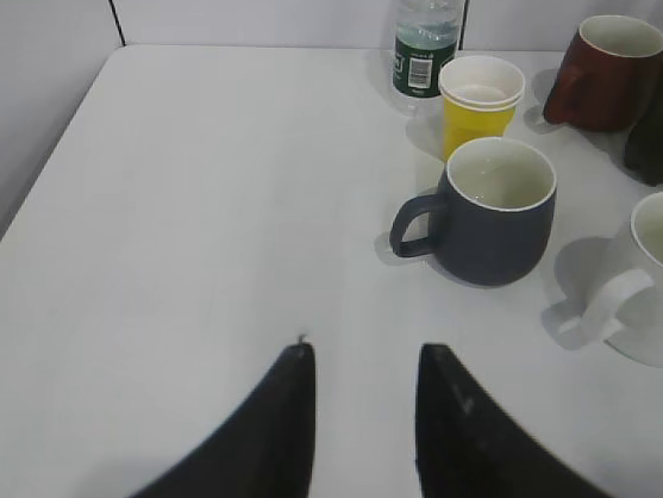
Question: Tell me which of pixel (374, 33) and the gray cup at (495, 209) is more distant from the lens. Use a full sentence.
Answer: In this photo, of pixel (374, 33) and the gray cup at (495, 209), the more distant one is pixel (374, 33).

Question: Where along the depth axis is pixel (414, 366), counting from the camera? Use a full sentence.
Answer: The depth of pixel (414, 366) is 0.396m.

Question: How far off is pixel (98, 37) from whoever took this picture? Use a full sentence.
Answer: Judging by eye, pixel (98, 37) is 0.643m from the camera.

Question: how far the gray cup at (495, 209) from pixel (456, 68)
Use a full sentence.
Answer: Taking depth into account, the gray cup at (495, 209) and pixel (456, 68) are 0.181m apart.

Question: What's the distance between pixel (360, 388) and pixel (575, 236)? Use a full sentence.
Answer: Going straight from pixel (360, 388) to pixel (575, 236) covers 0.224m.

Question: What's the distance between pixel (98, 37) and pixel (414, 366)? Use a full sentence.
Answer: As the crow flies, pixel (98, 37) to pixel (414, 366) is 0.502m.

